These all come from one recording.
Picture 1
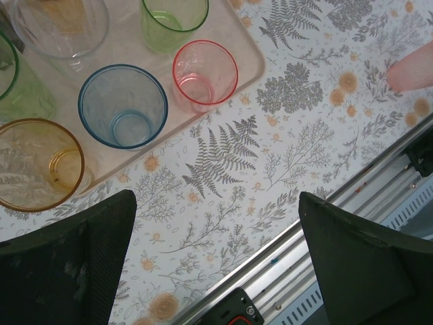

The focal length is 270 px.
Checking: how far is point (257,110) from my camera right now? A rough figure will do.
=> The depth is 44 cm.
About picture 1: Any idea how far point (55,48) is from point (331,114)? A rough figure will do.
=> About 45 cm, straight-line.
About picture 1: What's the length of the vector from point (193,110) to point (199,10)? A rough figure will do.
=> Just about 13 cm.
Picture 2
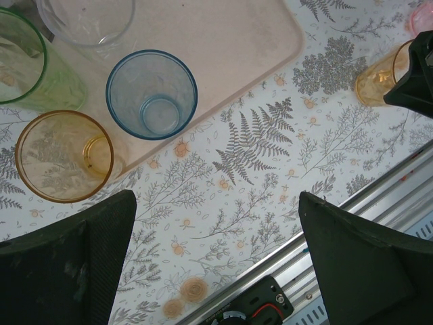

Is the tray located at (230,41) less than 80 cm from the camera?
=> yes
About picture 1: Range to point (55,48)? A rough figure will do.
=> Point (55,48) sits about 36 cm away.
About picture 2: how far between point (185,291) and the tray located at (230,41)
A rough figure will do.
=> Somewhere around 38 cm.
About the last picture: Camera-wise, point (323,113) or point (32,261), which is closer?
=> It looks like point (32,261) is nearer.
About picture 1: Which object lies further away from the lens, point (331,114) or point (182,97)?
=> Point (331,114) is deeper.
